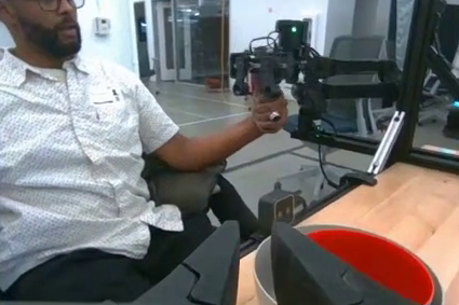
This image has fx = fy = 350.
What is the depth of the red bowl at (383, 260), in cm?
30.6
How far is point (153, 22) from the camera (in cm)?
505.0
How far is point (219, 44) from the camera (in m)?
5.02
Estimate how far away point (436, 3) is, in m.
0.64
